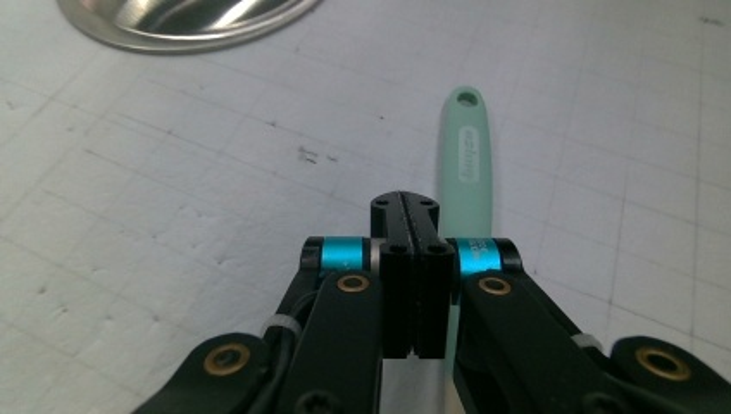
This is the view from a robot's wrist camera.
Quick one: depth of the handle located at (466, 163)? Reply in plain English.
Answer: The handle located at (466, 163) sits about 13.6 centimetres away.
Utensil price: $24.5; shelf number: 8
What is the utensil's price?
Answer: The utensil's price is $24.5.
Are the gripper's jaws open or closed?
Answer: The gripper's jaws are closed.
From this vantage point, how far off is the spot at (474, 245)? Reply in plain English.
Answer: About 7.8 centimetres.
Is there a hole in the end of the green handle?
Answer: Yes, there is.
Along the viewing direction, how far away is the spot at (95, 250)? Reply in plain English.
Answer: About 12.4 centimetres from the camera.
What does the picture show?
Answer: A black robotic gripper with blue parts is above a white surface with faint grid lines, with a pale green handled utensil beneath it and part of a shiny metal object at the top left.
